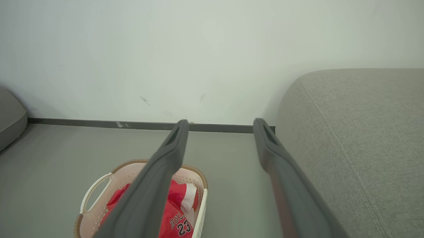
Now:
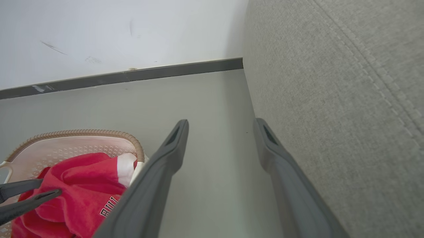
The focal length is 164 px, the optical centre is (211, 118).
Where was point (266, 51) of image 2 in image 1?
[295, 132]
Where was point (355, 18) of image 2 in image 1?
[338, 130]
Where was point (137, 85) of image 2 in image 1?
[191, 134]
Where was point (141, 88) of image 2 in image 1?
[194, 137]
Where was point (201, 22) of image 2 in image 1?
[248, 100]
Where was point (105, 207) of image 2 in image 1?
[173, 218]
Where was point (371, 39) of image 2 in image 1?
[344, 140]
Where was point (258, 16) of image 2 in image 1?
[291, 110]
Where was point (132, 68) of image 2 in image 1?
[191, 122]
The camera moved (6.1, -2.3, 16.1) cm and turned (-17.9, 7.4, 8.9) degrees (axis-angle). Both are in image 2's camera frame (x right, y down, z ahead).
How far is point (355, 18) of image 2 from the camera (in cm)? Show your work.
In image 1: (338, 130)
Lens distortion: too large to triangulate
Depth: about 11.1 cm
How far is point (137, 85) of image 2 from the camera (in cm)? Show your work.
In image 1: (191, 134)
Lens distortion: small
Without the rotation = (191, 134) rotated by (17.9, -7.4, -8.9) degrees = (167, 87)
Shift in x = 167 - 137 = 30 px
Pixels from centre = 167 - 211 = -44 px
Depth = (focal length * move right - pixels from centre * move ahead) / shift = (164 * 6.1 - (-44) * 16.1) / 30 = (1000.4 - (-708.4)) / 30 = 1708.8 / 30 = 57.0 cm
